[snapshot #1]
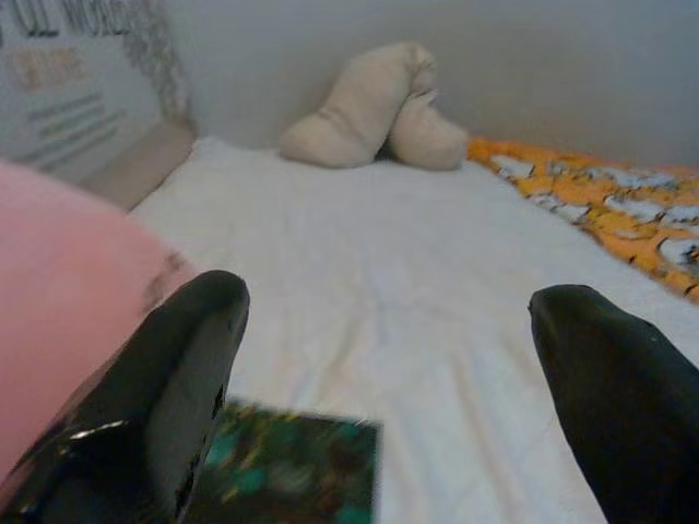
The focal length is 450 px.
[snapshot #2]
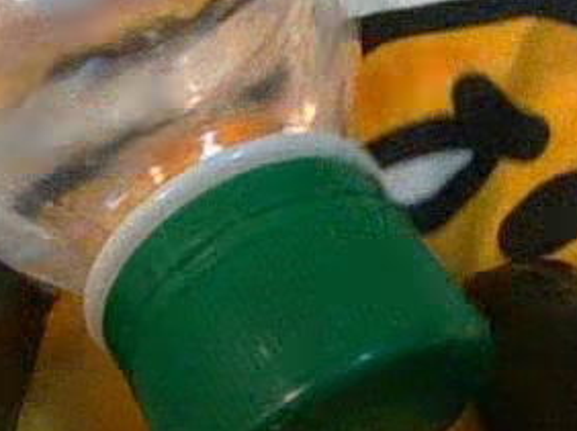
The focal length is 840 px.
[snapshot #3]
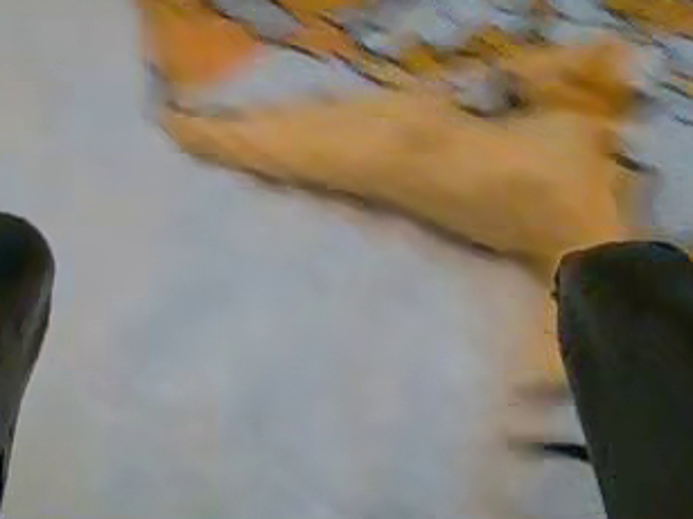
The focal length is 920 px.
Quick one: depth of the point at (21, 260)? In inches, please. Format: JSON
{"estimate_in": 3.7}
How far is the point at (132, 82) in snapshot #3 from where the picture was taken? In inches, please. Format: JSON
{"estimate_in": 23.7}
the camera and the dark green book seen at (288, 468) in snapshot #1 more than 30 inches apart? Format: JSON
{"estimate": false}
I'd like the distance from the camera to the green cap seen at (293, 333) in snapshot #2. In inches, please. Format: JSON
{"estimate_in": 2.6}
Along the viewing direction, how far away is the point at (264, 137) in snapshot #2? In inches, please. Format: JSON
{"estimate_in": 3.1}
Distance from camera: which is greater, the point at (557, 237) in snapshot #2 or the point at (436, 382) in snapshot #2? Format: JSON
{"estimate": "point at (557, 237) in snapshot #2"}
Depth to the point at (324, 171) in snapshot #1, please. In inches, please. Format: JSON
{"estimate_in": 39.9}
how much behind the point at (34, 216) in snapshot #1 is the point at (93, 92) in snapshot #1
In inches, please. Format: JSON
{"estimate_in": 15.7}
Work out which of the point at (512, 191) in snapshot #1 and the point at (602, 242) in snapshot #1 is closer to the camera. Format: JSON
{"estimate": "point at (602, 242) in snapshot #1"}
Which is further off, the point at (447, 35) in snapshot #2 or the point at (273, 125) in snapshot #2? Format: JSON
{"estimate": "point at (447, 35) in snapshot #2"}
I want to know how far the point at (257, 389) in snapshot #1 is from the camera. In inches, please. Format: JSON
{"estimate_in": 14.6}
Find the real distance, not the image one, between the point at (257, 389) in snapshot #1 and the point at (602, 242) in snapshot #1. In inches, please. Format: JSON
{"estimate_in": 26.1}
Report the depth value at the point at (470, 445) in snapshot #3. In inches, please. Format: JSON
{"estimate_in": 15.6}
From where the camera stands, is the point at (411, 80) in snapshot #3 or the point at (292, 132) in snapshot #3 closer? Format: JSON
{"estimate": "point at (292, 132) in snapshot #3"}
